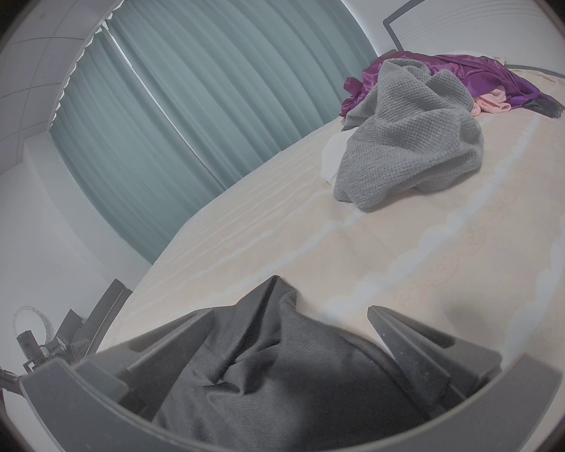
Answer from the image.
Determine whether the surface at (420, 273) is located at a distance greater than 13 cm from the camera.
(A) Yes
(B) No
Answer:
B
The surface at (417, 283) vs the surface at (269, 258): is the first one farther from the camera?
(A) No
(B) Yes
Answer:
A
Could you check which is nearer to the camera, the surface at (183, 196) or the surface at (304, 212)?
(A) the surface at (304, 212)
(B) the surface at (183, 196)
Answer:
A
